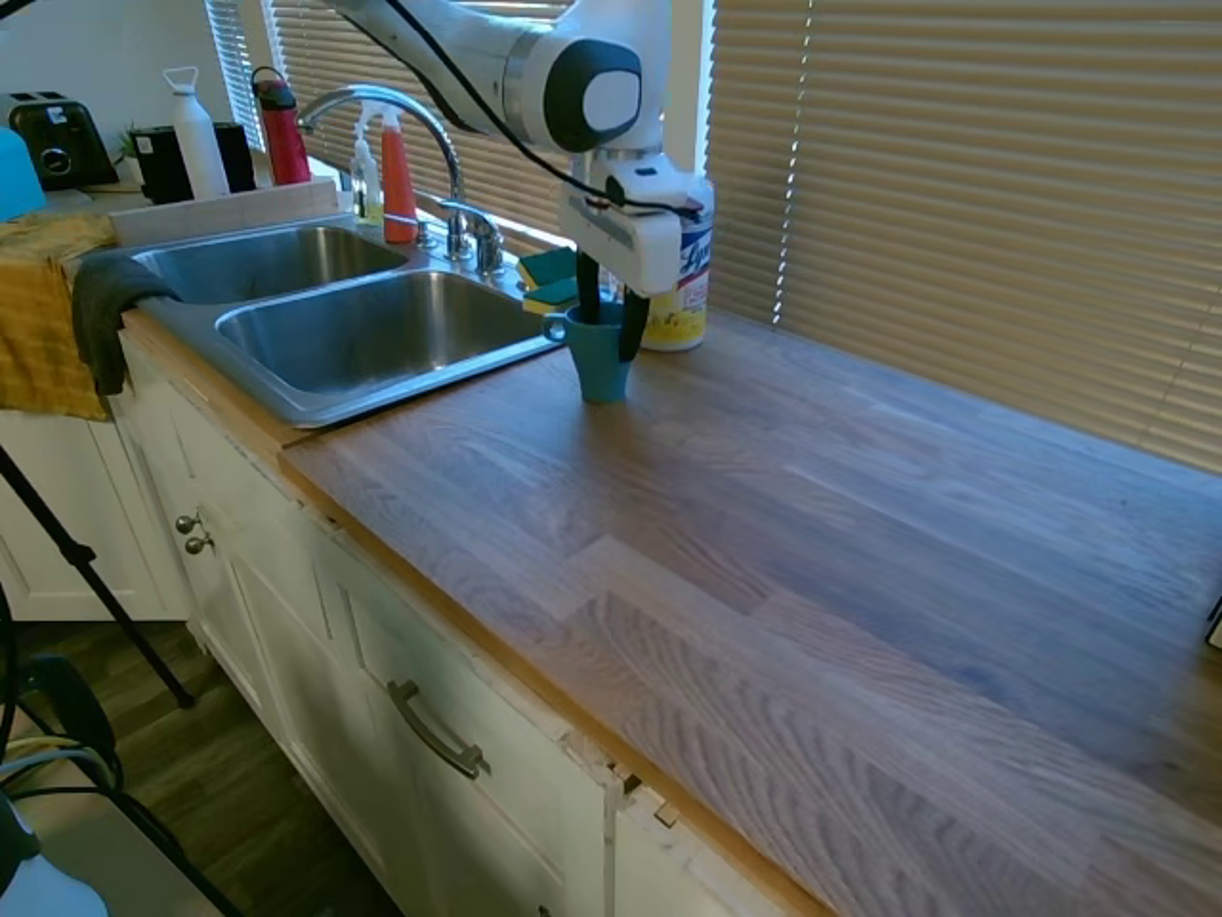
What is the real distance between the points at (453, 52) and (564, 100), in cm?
11.6
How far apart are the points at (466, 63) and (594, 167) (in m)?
0.14
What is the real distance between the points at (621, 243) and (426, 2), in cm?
25.3
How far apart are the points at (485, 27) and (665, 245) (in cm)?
23.0
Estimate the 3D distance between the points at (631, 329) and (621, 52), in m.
0.26
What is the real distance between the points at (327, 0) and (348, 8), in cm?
1.3
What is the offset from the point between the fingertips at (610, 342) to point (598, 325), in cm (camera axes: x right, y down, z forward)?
-1.3, -2.4, 2.9
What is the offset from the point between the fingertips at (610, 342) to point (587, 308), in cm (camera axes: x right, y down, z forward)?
-2.6, -4.0, 0.8
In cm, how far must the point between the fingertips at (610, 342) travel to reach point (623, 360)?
5.0
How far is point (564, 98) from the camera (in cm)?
58.0
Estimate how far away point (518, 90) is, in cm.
59.1
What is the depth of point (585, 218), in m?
0.78
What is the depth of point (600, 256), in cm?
76.9
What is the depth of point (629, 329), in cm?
77.4
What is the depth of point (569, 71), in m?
0.57
